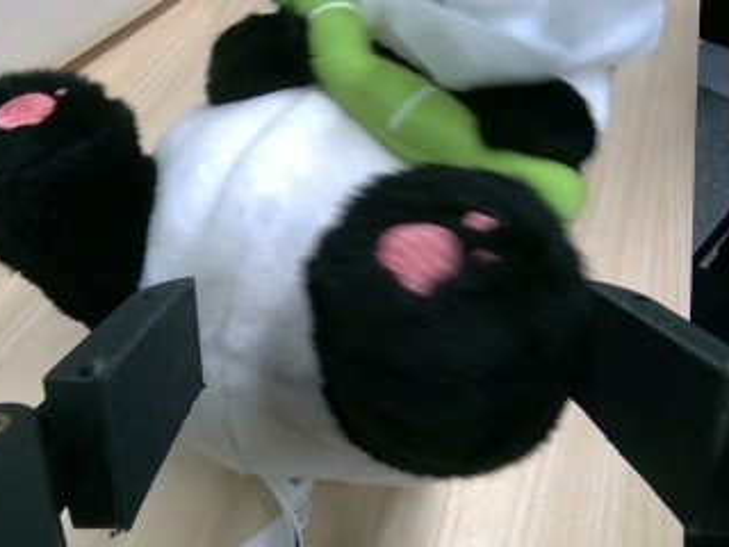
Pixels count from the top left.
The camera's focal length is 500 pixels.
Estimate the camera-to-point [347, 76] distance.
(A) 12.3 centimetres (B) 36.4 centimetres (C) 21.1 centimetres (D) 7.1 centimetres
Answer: A
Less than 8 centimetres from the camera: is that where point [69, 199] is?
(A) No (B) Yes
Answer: A
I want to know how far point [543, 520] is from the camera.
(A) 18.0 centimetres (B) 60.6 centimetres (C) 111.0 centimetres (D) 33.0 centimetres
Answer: A
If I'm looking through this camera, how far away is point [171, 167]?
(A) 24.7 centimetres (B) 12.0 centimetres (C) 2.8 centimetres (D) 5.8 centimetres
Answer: B
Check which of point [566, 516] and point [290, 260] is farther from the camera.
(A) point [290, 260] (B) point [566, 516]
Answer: B
